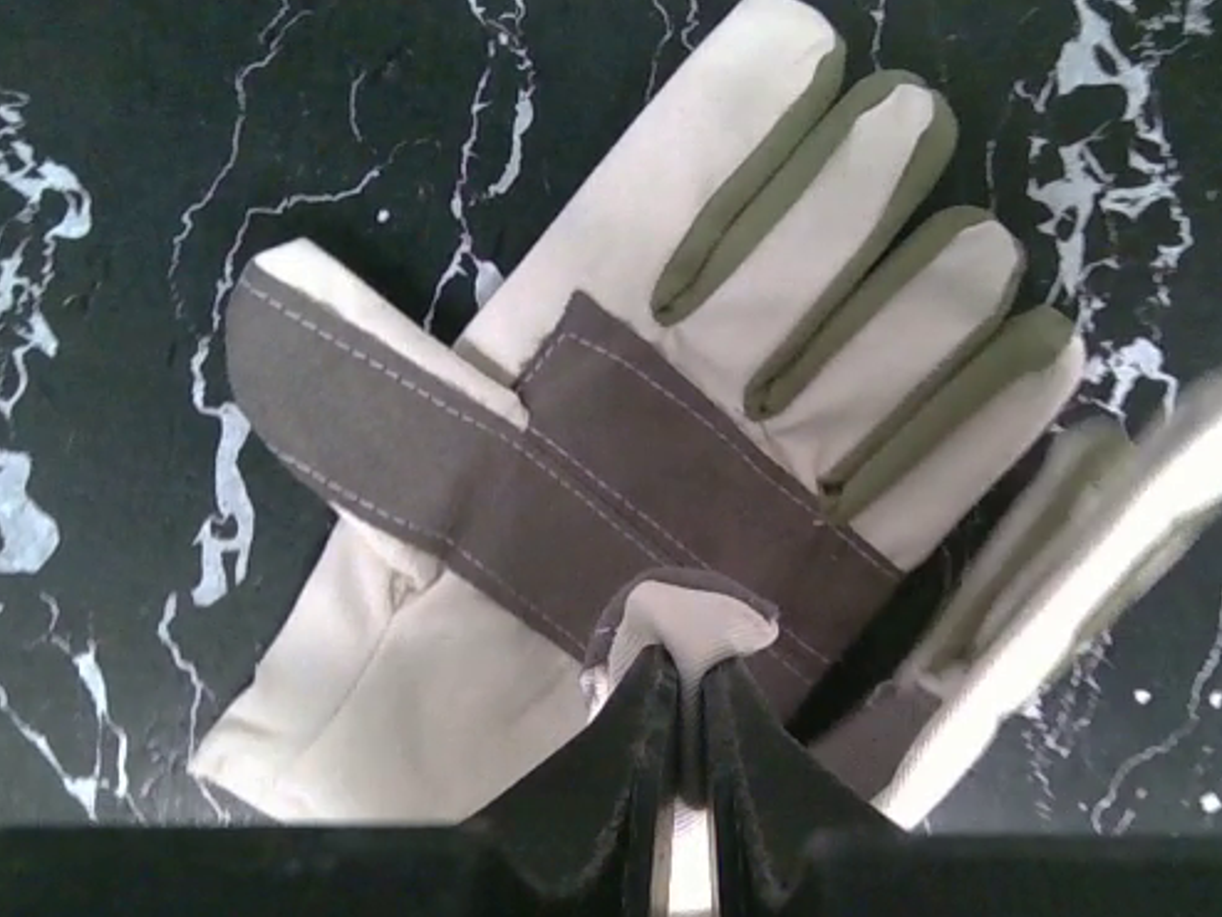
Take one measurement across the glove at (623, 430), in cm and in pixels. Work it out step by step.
Real size ≈ 20.5 cm
Edge pixels: (295, 605), (1002, 229)
Apparent size = sqrt((1002 - 295)^2 + (605 - 229)^2) = 801 px
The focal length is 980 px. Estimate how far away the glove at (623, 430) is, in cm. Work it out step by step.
Distance = focal length * real size / apparent size = 980 * 20.5 / 801 = 25.1 cm
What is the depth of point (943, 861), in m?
0.033
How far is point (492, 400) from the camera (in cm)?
24.0
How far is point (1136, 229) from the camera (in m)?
0.271
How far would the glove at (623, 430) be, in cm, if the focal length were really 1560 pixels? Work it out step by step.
Distance = focal length * real size / apparent size = 1560 * 20.5 / 801 = 39.9 cm
